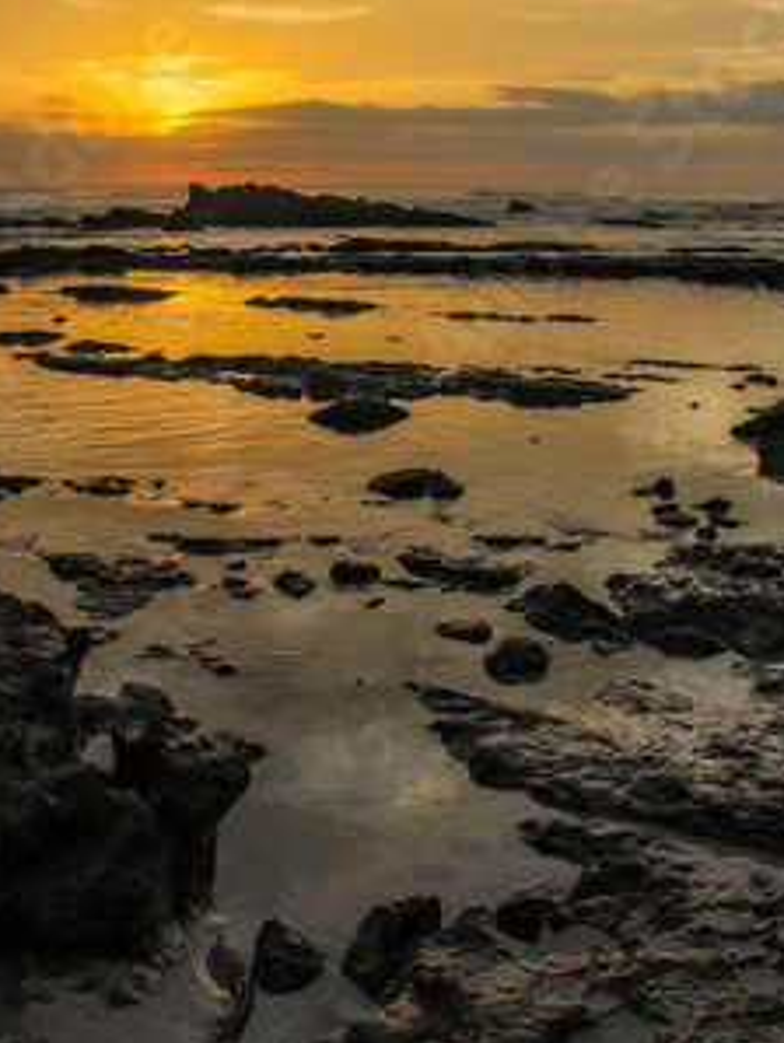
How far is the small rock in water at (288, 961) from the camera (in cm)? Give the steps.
Opposite edges: (276, 918), (276, 996)
Actual size ≈ 31.7 cm
Size in pixels = 996 − 918 = 78 px
Focal length ≈ 1080 px
Depth = focal length × actual size ÷ size in pixels = 1080 × 31.7 ÷ 78 = 438.9 cm
